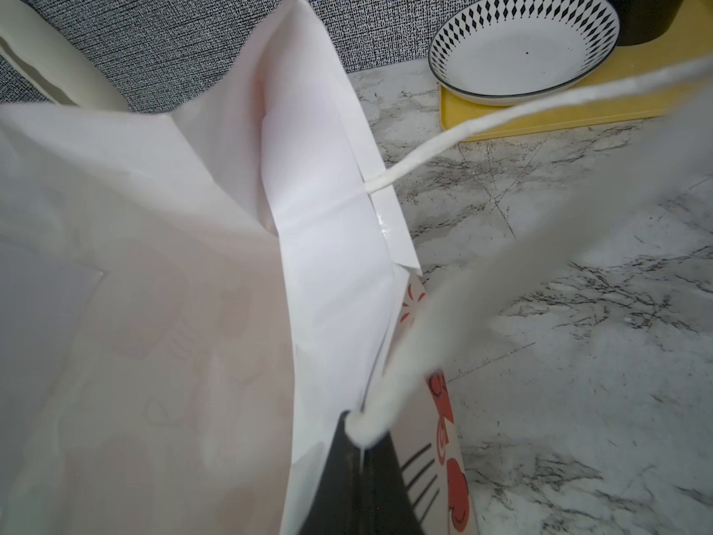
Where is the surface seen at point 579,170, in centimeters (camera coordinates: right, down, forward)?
(23.5, -9.6, 31.1)

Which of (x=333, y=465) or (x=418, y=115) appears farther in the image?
(x=418, y=115)

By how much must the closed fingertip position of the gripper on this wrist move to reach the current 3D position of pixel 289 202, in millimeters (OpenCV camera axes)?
(-24, -69, 5)

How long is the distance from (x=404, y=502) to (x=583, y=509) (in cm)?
22.8

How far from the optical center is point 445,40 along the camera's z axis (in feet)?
1.369

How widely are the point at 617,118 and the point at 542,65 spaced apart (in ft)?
0.369

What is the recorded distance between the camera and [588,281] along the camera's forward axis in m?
0.263

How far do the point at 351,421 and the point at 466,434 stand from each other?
197mm

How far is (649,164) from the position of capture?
285 mm

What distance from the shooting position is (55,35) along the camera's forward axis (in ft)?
1.770

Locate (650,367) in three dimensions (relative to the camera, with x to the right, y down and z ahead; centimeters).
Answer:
(22.2, 7.0, 22.6)

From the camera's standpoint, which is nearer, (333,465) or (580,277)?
(333,465)

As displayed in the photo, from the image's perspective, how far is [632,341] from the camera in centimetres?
23.6

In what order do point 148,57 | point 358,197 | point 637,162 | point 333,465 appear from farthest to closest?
point 148,57, point 637,162, point 358,197, point 333,465

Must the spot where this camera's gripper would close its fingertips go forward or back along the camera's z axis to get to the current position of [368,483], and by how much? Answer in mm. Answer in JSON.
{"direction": "back", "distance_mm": 26}

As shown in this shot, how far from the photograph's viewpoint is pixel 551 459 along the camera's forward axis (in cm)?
22.0

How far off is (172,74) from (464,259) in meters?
0.648

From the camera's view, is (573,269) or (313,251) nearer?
(313,251)

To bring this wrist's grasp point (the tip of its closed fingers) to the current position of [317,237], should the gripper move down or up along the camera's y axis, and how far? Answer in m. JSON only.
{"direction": "up", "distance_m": 0.058}

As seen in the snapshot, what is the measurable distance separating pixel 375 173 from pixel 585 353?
0.246 meters

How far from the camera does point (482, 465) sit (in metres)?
0.230

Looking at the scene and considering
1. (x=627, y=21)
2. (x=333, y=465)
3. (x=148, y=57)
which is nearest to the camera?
(x=333, y=465)

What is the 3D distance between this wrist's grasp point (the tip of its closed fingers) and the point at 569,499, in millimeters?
209

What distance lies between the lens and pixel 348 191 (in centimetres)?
10.0

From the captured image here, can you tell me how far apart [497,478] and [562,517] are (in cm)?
4.2

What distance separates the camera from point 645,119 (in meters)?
0.316

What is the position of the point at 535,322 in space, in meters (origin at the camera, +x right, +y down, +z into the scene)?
(0.156, 0.044, 0.261)
